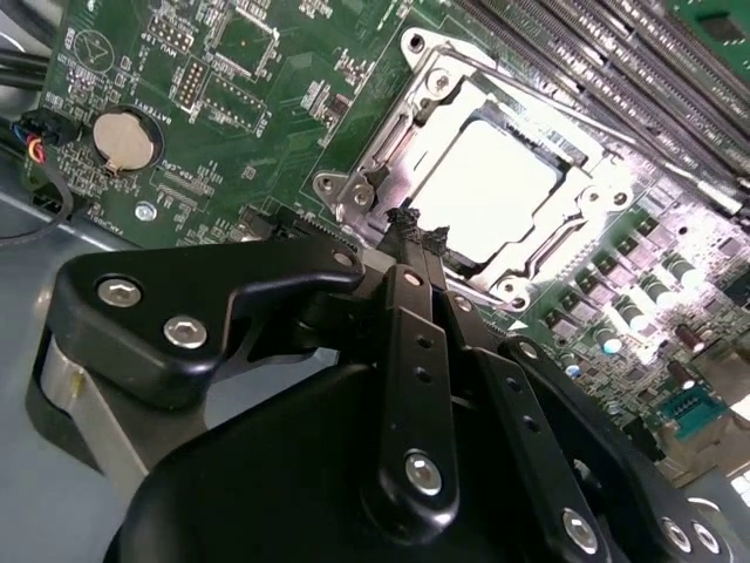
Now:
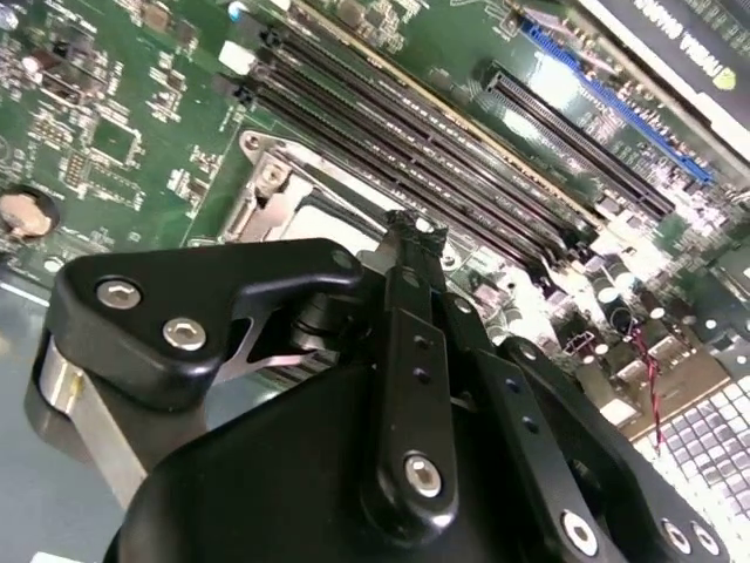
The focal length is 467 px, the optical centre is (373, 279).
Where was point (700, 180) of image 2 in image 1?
out of view
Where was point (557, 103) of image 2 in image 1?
out of view
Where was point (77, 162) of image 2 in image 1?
[195, 73]
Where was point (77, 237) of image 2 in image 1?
[179, 174]
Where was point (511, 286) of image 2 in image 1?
[683, 232]
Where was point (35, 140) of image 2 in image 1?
[149, 43]
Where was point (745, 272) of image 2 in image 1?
out of view
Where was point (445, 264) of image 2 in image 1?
[615, 203]
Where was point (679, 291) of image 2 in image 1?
out of view
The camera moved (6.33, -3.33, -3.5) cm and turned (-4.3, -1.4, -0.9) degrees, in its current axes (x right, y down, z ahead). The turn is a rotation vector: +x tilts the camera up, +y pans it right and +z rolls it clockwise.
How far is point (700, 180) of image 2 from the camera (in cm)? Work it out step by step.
Same point in image 1: out of view, so can't triangulate
Depth by eye ~ 17.4 cm
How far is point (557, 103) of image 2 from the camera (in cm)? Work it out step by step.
Same point in image 1: out of view, so can't triangulate
Depth by eye ~ 16.4 cm
